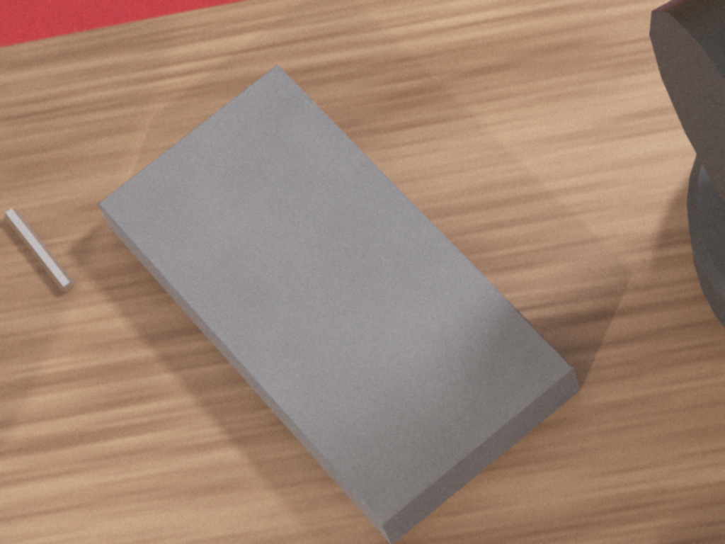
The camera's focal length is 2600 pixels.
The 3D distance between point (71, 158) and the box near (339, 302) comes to 147 millimeters.
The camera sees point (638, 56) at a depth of 1034 millimeters.
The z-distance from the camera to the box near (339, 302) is 982 millimeters.
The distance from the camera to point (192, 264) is 1001 millimeters.
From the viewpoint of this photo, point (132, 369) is 1011 millimeters away.
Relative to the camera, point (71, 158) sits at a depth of 1060 millimeters.
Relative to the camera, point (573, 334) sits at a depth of 983 millimeters.
